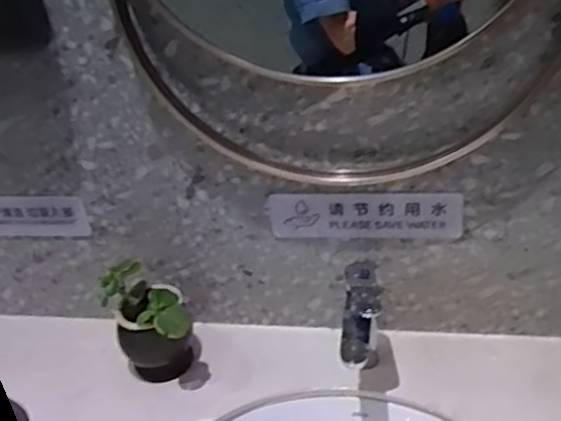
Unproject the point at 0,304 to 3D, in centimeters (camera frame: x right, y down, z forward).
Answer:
(-52.6, 17.7, 117.6)

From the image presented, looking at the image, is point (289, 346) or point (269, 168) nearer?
point (269, 168)

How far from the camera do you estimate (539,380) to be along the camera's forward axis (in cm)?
94.6

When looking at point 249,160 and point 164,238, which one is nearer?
point 249,160

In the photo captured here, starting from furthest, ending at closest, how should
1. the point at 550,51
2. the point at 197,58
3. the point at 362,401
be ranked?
the point at 362,401, the point at 197,58, the point at 550,51

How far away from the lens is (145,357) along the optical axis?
3.324ft

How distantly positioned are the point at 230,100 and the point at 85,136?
24.1cm

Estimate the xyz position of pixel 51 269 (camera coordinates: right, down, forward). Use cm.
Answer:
(-40.9, 10.5, 111.9)

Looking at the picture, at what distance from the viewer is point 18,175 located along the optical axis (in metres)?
1.029

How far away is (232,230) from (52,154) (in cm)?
31.0

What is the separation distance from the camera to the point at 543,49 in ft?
2.554

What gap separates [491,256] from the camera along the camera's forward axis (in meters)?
0.952

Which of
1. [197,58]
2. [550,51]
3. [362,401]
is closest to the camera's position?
[550,51]

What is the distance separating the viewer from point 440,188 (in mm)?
908

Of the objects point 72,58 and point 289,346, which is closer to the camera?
point 72,58

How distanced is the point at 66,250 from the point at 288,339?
414mm

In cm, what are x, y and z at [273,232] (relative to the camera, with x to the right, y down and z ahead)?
(-1.1, 3.5, 100.2)

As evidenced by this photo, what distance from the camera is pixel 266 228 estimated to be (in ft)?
3.281

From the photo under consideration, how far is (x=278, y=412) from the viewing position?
0.988m

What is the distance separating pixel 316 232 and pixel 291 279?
108 millimetres

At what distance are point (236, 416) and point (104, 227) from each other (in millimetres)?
376

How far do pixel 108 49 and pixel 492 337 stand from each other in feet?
2.438

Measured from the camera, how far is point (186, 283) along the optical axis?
1091 mm
